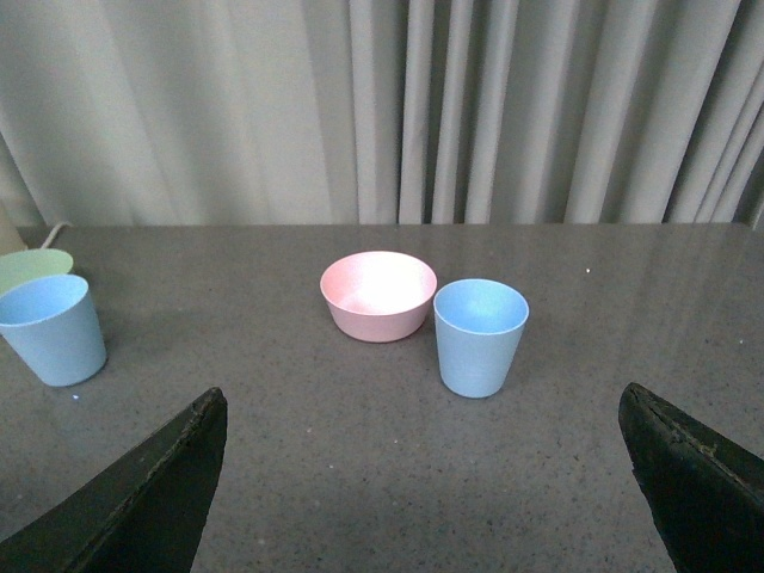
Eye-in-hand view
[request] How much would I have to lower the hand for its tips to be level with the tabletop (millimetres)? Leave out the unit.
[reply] 233
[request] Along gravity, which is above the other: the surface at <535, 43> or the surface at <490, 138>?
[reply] surface at <535, 43>
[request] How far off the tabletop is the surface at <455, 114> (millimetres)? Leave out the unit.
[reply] 165
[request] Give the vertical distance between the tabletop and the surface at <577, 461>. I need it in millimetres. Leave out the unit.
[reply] 0
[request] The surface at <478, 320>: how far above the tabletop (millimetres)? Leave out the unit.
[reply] 49
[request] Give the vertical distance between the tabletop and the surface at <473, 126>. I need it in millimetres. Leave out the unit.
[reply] 144
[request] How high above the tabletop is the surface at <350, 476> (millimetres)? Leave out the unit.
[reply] 0
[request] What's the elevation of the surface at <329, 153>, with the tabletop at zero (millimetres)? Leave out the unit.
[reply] 109
